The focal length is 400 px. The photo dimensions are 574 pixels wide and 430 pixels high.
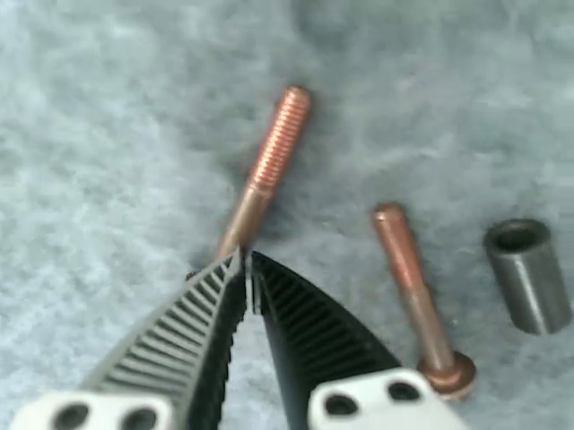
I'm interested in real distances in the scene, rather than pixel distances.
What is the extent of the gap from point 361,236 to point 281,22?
0.068 metres

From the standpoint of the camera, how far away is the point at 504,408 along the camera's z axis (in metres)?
0.158

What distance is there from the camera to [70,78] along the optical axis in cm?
11.4

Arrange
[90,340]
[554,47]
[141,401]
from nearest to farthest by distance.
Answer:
[141,401]
[554,47]
[90,340]

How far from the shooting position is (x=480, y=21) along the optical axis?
0.108 metres

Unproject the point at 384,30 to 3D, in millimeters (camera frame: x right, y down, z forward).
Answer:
(26, -50, 109)

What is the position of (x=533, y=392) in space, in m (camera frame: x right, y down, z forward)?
(0.095, 0.068, 0.155)

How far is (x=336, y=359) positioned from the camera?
86mm

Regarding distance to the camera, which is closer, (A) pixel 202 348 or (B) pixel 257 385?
(A) pixel 202 348

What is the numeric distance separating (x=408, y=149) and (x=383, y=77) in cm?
2.2

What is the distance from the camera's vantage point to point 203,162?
122 millimetres

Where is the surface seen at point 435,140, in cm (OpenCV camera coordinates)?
(4.4, -2.3, 11.9)

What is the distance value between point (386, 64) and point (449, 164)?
3.5 centimetres

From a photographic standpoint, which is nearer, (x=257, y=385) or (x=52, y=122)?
(x=52, y=122)

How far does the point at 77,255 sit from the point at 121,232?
18 millimetres

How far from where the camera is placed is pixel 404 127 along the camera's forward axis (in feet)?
0.388

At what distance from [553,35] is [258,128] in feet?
0.277

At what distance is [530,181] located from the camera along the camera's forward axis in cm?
12.4

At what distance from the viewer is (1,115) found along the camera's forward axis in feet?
0.387

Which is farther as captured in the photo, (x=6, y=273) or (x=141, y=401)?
(x=6, y=273)

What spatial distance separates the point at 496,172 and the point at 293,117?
6.4cm

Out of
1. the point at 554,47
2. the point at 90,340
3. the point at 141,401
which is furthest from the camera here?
the point at 90,340

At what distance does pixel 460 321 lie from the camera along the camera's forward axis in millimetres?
143
